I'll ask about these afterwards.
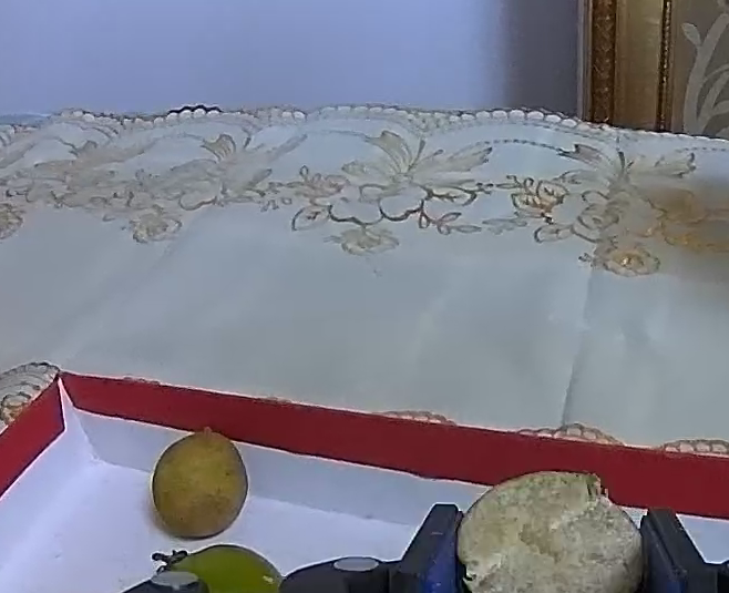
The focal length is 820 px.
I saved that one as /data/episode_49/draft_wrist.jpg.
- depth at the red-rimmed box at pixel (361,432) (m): 0.228
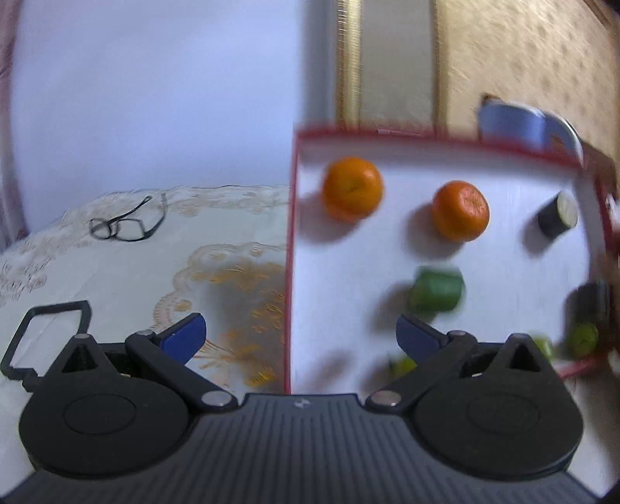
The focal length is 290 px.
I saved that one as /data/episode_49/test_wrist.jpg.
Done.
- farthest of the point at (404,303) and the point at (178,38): point at (178,38)
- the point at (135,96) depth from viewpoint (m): 0.727
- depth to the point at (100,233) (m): 0.394
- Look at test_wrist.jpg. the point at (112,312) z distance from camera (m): 0.227
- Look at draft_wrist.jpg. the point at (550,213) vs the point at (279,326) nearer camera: point at (279,326)
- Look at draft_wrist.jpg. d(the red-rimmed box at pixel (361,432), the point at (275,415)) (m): 0.027
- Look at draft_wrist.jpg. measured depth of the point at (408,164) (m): 0.466
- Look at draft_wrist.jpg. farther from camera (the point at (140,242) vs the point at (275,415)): point at (140,242)
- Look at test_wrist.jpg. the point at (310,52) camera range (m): 0.771
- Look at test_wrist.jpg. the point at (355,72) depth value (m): 0.730
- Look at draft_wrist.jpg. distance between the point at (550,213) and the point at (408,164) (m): 0.102
